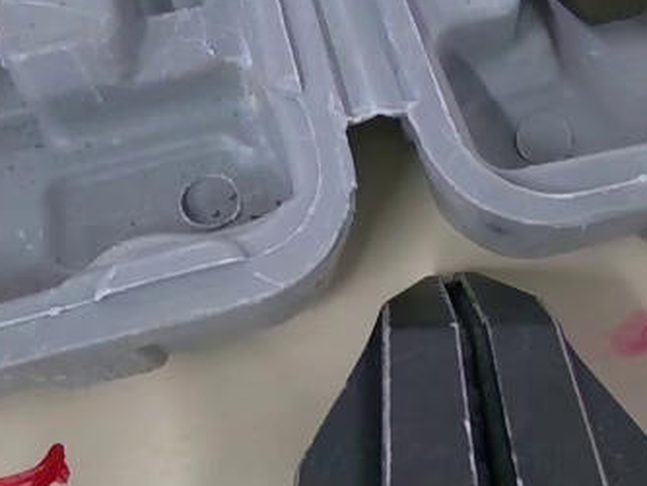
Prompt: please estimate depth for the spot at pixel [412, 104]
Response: 0.091m

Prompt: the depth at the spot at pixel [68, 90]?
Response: 0.105m

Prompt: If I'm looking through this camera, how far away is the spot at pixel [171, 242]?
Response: 0.087m

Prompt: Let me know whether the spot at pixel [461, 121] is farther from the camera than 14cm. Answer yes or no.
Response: no

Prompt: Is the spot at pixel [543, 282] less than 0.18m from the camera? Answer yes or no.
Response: yes

